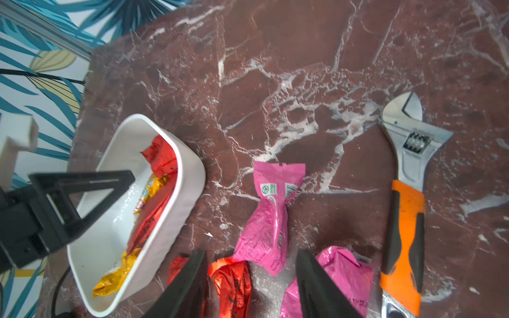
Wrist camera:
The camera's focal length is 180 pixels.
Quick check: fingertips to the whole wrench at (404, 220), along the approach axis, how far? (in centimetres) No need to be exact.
6 centimetres more.
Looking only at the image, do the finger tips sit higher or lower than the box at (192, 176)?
The finger tips are lower in the image.
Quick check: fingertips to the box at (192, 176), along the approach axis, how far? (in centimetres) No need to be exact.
13 centimetres more.
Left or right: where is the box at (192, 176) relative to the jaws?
I'm going with left.
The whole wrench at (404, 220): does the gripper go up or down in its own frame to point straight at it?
Move down.
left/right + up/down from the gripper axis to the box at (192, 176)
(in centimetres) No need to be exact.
Move 8 centimetres to the left and 4 centimetres down.
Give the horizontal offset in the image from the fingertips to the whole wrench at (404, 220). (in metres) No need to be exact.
Looks like 0.14 metres to the right.
